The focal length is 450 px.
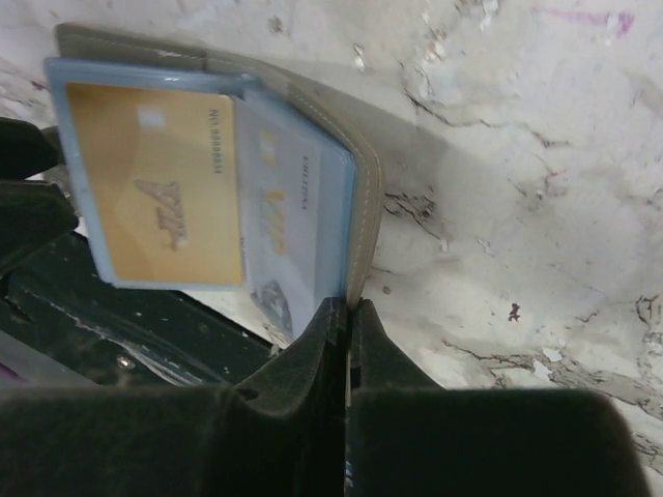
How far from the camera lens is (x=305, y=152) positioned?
13.6cm

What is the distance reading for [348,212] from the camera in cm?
13.0

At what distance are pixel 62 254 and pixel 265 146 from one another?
6.78 inches

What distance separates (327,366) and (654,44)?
0.399 feet

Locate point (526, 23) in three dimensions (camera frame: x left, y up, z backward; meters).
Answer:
(-0.056, 0.065, -0.124)

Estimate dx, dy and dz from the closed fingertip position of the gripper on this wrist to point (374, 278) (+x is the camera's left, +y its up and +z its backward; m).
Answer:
(-0.012, 0.007, -0.043)

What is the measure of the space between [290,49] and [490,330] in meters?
0.134

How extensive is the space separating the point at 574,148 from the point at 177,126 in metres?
0.135

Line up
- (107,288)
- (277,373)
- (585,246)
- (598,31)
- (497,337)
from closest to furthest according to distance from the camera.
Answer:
(277,373)
(598,31)
(585,246)
(497,337)
(107,288)

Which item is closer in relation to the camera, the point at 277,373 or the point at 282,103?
the point at 277,373

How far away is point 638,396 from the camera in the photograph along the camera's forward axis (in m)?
0.175

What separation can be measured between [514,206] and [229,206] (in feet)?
0.357

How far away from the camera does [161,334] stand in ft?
0.887

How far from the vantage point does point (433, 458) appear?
30mm

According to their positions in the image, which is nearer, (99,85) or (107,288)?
(99,85)

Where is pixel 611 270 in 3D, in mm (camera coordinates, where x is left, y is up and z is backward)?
(-100, -8, -152)

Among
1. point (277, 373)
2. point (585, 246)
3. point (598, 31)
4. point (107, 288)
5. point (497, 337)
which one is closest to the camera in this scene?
point (277, 373)

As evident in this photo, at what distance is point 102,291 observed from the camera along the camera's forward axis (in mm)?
268

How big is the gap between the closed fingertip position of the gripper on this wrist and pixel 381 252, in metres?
0.041

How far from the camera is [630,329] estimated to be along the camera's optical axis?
6.34 inches

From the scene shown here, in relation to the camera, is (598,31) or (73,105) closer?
(598,31)

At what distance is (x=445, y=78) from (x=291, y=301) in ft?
0.316

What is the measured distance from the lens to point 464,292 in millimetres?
179

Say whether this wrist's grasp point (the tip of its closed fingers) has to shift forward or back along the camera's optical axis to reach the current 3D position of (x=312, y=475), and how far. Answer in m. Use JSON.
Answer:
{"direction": "back", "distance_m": 0.089}

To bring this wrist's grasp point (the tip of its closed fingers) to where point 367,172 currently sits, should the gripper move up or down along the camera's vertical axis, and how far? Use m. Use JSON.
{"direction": "up", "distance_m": 0.041}

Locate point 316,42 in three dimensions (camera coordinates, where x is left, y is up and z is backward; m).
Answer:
(0.005, 0.068, -0.149)

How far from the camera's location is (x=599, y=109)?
12.8 centimetres
